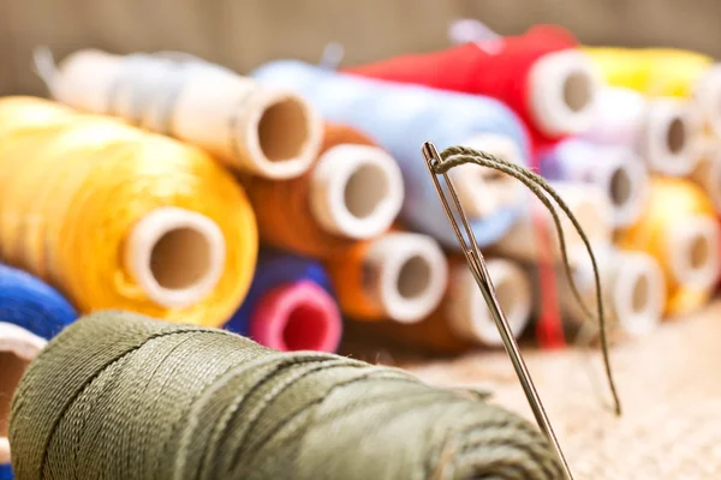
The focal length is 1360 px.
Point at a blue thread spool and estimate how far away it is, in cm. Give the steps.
Location: (411, 131)
Endpoints: (276, 61), (524, 201)
Apparent size = √((524 - 276)² + (201 - 61)²) = 285 px
True size ≈ 5.4 cm
Distance from the camera = focal length × true size / apparent size = 1360 × 5.4 / 285 = 25.8 cm
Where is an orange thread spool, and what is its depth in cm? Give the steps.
Location: (299, 193)
Endpoints: (258, 228), (399, 169)
Apparent size = √((399 - 258)² + (228 - 169)²) = 153 px
True size ≈ 2.7 cm
Distance from the camera = focal length × true size / apparent size = 1360 × 2.7 / 153 = 24.0 cm
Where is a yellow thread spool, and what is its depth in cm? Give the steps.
Location: (651, 69)
Endpoints: (587, 53), (708, 71)
Apparent size = √((708 - 587)² + (71 - 53)²) = 122 px
True size ≈ 2.9 cm
Distance from the camera = focal length × true size / apparent size = 1360 × 2.9 / 122 = 32.3 cm
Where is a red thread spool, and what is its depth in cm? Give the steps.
Location: (511, 78)
Endpoints: (347, 69), (595, 90)
Apparent size = √((595 - 347)² + (90 - 69)²) = 249 px
True size ≈ 5.0 cm
Distance from the camera = focal length × true size / apparent size = 1360 × 5.0 / 249 = 27.3 cm
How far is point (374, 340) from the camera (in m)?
0.28
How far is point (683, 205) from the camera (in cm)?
29.3
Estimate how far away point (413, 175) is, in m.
0.26
